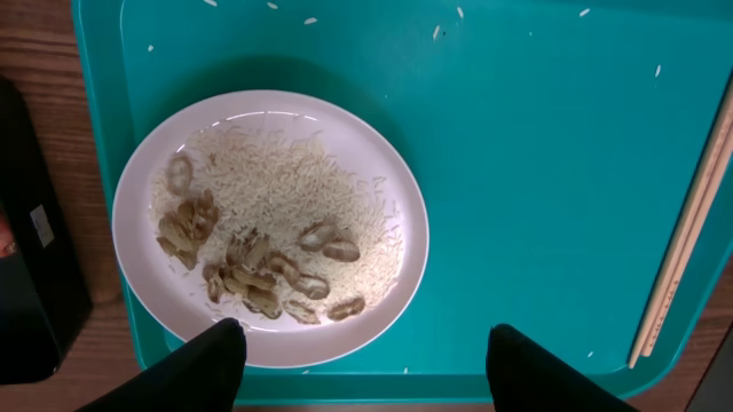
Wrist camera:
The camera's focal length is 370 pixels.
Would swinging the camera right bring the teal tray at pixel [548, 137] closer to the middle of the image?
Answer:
yes
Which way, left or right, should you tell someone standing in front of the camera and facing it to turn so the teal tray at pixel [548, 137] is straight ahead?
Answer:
left
